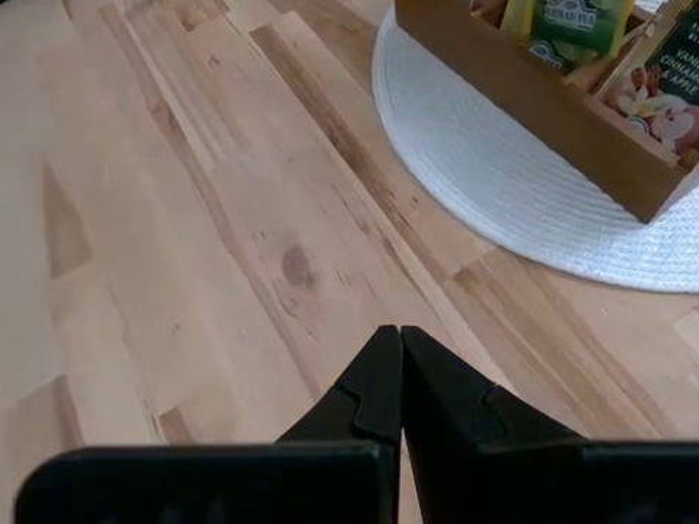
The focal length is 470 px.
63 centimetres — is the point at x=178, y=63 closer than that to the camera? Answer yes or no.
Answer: Yes
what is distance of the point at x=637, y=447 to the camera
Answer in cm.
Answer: 3.5 centimetres
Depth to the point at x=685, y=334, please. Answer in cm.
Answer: 24.0 centimetres
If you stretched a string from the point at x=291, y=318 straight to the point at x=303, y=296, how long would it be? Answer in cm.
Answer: 1.5 centimetres
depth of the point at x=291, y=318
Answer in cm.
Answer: 28.3 centimetres
